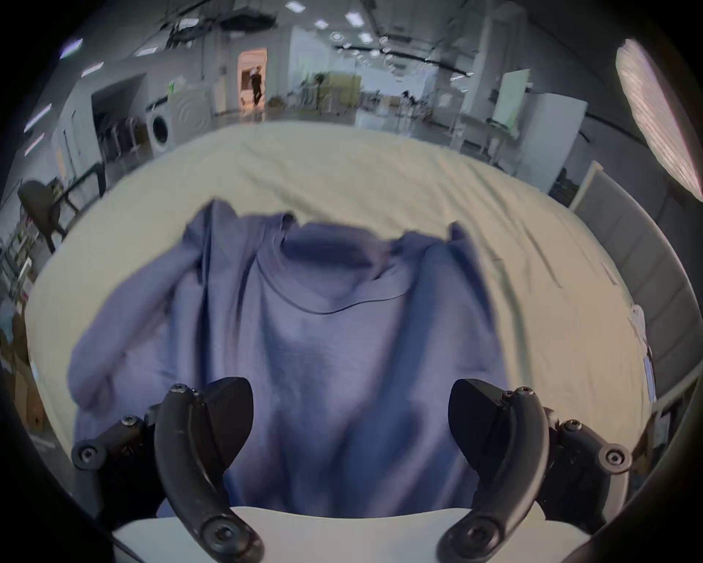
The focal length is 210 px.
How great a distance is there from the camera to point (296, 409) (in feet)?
0.349

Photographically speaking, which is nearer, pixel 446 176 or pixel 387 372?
pixel 387 372

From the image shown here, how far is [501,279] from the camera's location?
8.53 inches

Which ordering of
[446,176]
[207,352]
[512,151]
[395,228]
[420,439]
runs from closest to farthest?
[420,439] → [207,352] → [395,228] → [446,176] → [512,151]

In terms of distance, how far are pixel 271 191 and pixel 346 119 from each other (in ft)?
15.161

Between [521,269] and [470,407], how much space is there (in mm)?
275

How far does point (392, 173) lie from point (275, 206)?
0.244 metres

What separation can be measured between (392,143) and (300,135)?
0.945 feet

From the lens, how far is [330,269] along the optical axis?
6.88 inches

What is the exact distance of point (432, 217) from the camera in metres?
0.278

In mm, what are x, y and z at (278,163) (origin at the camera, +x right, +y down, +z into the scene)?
(-142, -230, 347)

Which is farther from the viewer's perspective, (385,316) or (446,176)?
(446,176)

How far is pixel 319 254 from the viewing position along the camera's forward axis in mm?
175

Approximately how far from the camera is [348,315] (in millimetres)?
149

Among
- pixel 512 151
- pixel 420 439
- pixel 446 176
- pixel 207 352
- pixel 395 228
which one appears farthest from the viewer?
pixel 512 151

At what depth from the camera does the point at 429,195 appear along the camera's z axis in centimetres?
32.6

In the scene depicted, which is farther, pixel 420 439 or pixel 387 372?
pixel 387 372

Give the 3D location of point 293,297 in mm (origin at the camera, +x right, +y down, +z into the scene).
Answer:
(-44, 11, 152)

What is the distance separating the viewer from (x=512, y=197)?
1.497 feet

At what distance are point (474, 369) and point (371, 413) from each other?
81 mm

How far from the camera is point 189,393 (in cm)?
5.0

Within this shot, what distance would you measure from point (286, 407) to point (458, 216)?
0.334 metres

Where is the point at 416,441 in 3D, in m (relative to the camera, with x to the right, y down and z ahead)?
(0.035, 0.087, 0.090)
